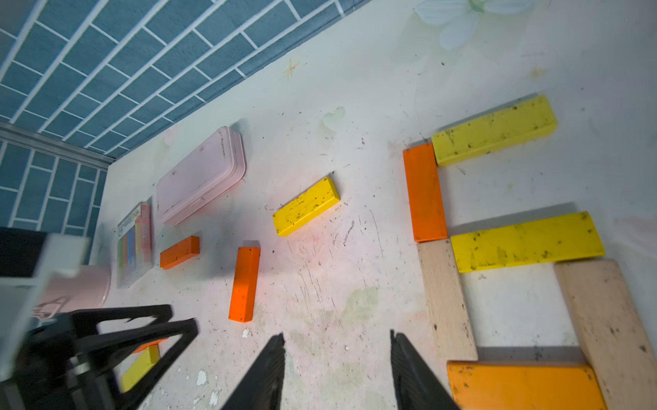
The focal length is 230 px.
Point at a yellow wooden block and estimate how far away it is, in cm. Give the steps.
Pixel: (320, 197)
Edges: (275, 227), (334, 187)
Size in pixels = √((334 − 275)² + (227 − 187)²) = 71 px
Real size ≈ 9.3 cm
Depth = focal length × real size ÷ size in pixels = 230 × 9.3 ÷ 71 = 30.1 cm
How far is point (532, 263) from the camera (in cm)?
17.5
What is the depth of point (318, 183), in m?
0.282
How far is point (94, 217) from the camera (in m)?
0.638
